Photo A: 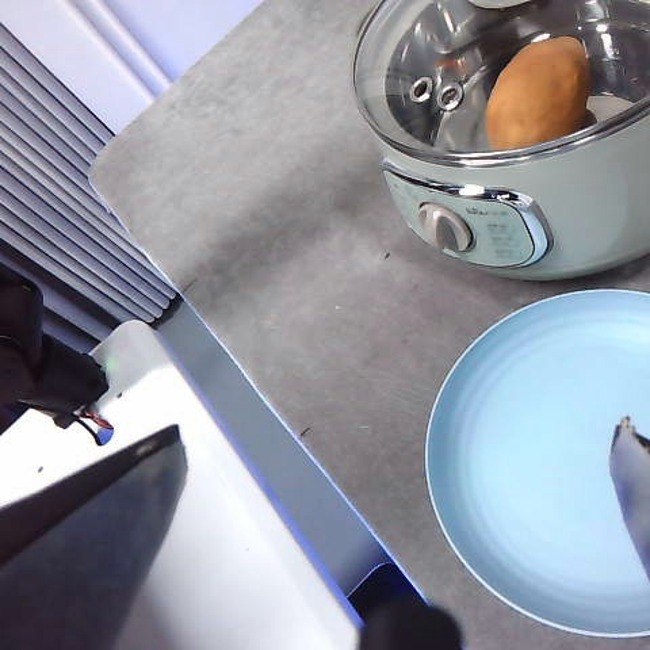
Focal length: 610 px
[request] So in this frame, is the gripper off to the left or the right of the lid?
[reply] left
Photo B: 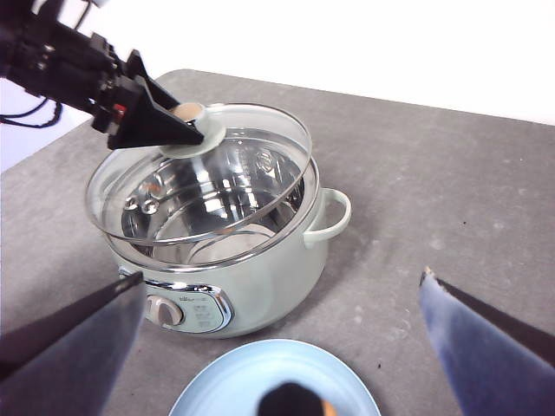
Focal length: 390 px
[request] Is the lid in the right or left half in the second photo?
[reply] left
